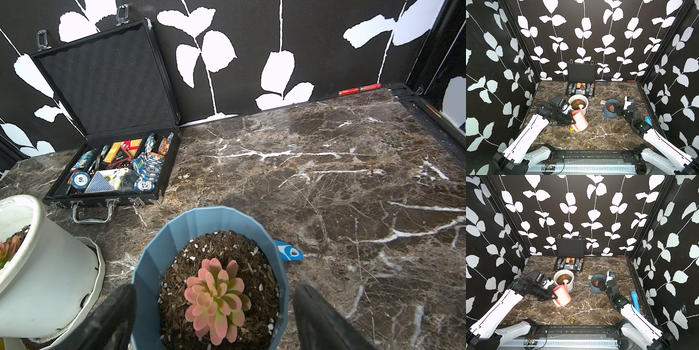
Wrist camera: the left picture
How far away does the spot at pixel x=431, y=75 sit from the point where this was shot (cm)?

About 46.5 cm.

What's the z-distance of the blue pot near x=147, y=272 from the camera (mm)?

I'd estimate 181 mm.

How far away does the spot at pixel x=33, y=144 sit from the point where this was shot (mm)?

Maybe 584 mm.

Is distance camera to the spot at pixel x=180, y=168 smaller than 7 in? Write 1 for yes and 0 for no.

0

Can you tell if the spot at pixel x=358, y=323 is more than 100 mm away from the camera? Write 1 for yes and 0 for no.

1

